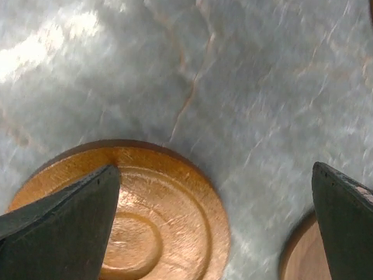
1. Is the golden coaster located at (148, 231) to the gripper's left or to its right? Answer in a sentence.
To center on the golden coaster located at (148, 231), the arm must translate left.
